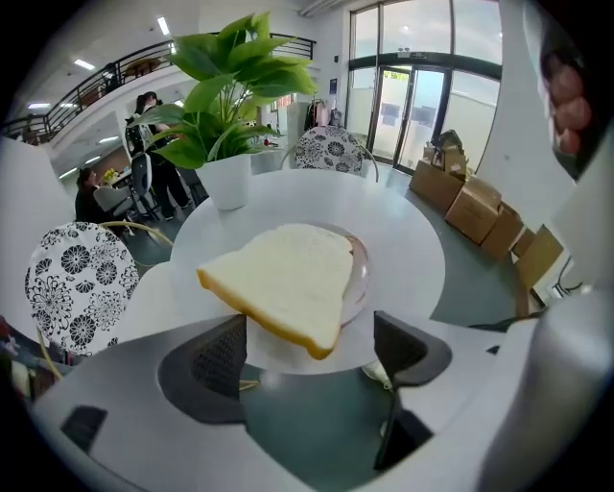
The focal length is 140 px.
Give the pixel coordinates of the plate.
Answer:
(360, 280)

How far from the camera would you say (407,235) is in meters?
0.206

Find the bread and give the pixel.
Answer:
(289, 278)

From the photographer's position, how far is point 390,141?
2.724 metres

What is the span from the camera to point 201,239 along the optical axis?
0.198m

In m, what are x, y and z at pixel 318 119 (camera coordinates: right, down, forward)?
(0.271, -3.312, 3.120)

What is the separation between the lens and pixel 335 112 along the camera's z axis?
8.947 ft

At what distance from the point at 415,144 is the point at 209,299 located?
151.57 inches

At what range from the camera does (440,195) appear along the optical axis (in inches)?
65.53

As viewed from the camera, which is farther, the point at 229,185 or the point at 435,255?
the point at 229,185

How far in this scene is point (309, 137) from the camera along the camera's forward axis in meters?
0.736

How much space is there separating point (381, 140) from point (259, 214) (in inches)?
161.74

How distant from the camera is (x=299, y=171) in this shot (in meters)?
0.409

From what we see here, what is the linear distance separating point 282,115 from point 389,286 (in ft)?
18.847

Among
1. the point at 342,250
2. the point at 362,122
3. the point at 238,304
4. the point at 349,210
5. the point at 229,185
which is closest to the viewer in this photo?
the point at 238,304

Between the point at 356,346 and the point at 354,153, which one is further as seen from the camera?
the point at 354,153

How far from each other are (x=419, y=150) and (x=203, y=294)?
381.1 centimetres

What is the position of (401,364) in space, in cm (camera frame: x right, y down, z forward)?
(4.6, 6.0, 5.3)

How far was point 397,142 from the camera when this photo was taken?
2.565 m
